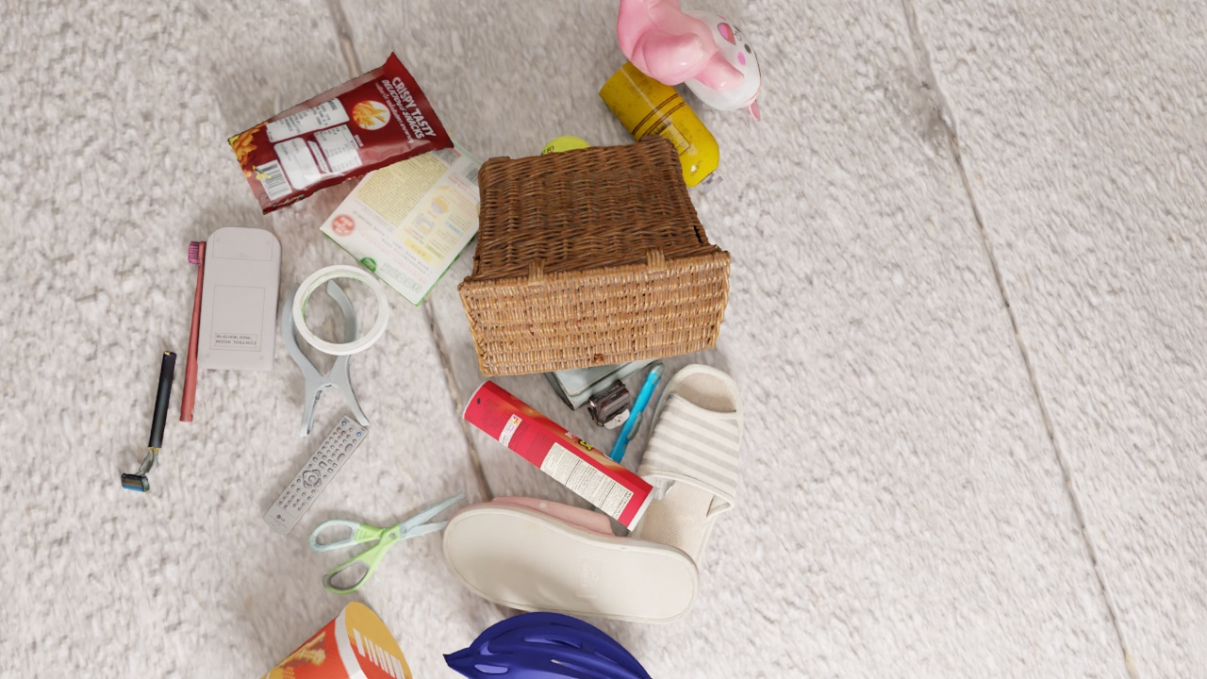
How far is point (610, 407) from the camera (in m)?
0.902
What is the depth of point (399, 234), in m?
0.927
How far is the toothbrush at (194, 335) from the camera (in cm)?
89.9
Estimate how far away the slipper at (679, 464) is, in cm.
94.7
